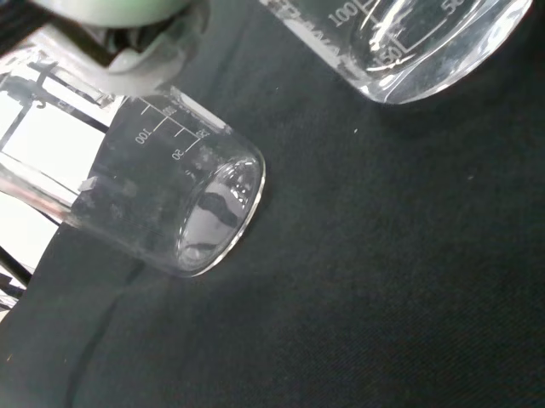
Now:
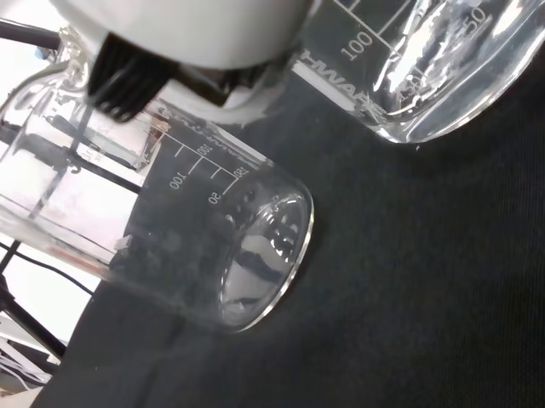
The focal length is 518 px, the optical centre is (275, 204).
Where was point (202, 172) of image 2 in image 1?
[166, 131]
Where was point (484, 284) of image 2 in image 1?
[384, 255]
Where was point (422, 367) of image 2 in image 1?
[329, 317]
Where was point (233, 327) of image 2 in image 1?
[188, 272]
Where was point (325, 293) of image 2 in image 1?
[266, 250]
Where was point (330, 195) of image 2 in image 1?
[281, 162]
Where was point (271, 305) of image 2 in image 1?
[221, 256]
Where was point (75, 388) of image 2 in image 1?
[41, 313]
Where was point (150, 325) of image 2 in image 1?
[113, 262]
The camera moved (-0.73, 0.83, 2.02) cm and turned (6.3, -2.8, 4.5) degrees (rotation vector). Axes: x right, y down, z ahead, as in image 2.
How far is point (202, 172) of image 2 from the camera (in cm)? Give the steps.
In image 1: (166, 131)
Lens distortion: small
Without the rotation = (166, 131) rotated by (-6.3, 2.8, -4.5) degrees = (190, 196)
Disparity in y = 196 - 172 = 24 px
Pixels from centre = 196 - 204 = -8 px
Depth = (focal length * move down - pixels from centre * move ahead) / disparity = (518 * 0.83 - (-8) * 2.02) / 24 = (429.94 - (-16.16)) / 24 = 446.1 / 24 = 18.6 cm
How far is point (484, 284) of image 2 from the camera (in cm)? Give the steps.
In image 1: (384, 255)
Lens distortion: small
Without the rotation = (384, 255) rotated by (-6.3, 2.8, -4.5) degrees = (419, 304)
Disparity in x = 419 - 484 = -65 px
Pixels from centre = 419 - 275 = 144 px
Depth = (focal length * move right - pixels from centre * move ahead) / disparity = (518 * (-0.73) - 144 * 2.02) / (-65) = (-378.14 - 290.88) / (-65) = -669.02 / (-65) = 10.3 cm
